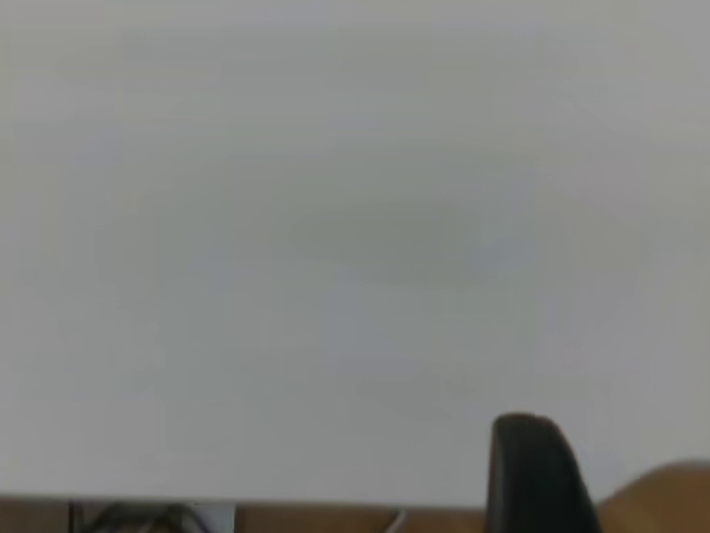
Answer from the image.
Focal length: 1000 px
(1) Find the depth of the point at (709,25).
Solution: 20.0 inches.
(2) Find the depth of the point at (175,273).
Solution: 18.2 inches.
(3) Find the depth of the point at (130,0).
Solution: 20.2 inches.
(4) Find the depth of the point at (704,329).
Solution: 17.8 inches.
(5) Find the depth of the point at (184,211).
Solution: 18.6 inches.
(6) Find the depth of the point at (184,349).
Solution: 17.7 inches.
